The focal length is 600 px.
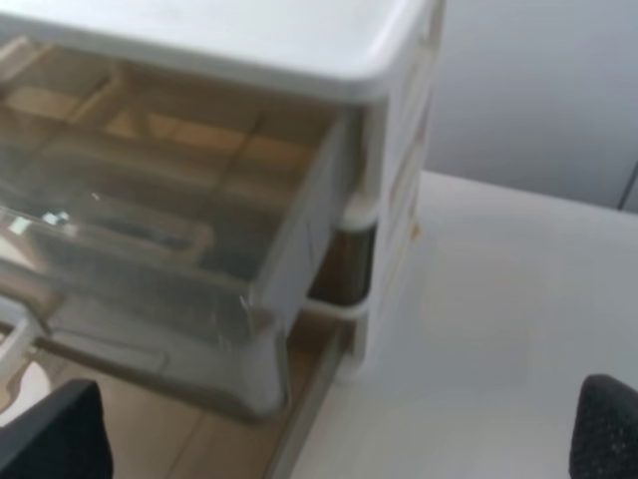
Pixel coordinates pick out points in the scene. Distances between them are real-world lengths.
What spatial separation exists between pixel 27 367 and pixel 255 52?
0.357 m

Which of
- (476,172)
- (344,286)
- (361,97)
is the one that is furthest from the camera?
(476,172)

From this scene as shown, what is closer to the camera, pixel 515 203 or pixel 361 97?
pixel 361 97

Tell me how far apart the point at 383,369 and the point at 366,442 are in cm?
6.8

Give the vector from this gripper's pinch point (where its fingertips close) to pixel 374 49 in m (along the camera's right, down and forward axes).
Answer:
(0.026, -0.134, 0.200)

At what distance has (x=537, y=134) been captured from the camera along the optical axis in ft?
2.631

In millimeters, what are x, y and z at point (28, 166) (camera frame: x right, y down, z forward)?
(-212, -57, 447)

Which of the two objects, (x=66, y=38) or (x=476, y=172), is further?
(x=476, y=172)

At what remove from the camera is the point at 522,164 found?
84.2 centimetres

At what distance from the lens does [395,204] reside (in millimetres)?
468

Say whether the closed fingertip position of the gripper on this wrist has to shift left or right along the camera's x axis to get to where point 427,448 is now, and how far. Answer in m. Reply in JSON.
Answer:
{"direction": "right", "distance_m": 0.082}

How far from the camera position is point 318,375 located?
42.4 cm

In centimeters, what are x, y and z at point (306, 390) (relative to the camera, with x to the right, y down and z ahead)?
(-0.7, 10.0, 40.8)

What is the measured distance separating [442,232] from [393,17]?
0.331m

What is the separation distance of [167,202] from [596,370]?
389mm

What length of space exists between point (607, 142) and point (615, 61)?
0.398 ft

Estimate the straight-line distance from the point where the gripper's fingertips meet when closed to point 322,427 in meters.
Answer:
0.386

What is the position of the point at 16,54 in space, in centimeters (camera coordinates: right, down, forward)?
(-20.6, -13.0, 41.6)

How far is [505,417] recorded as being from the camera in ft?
1.630

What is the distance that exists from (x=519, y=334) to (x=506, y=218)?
152 mm

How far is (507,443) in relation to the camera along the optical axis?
1.580ft

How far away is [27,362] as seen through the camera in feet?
1.701

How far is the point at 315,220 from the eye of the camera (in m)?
0.314

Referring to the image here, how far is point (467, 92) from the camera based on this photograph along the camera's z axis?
2.601ft

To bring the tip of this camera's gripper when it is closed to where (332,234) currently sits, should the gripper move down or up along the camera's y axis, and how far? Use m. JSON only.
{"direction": "up", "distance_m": 0.036}

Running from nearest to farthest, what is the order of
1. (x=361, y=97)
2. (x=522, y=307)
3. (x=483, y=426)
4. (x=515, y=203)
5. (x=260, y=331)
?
1. (x=260, y=331)
2. (x=361, y=97)
3. (x=483, y=426)
4. (x=522, y=307)
5. (x=515, y=203)

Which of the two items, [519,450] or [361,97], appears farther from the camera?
[519,450]
